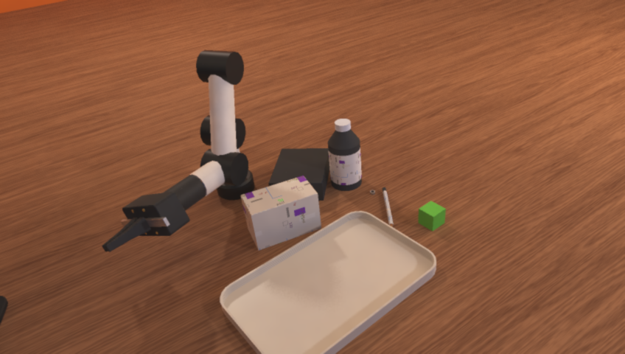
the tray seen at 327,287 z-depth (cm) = 69.8
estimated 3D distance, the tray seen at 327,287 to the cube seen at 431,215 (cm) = 22.0
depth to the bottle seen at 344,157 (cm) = 86.7
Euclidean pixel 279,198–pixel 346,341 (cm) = 26.8
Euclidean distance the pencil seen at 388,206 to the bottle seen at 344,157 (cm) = 12.5
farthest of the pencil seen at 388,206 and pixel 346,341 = pencil seen at 388,206
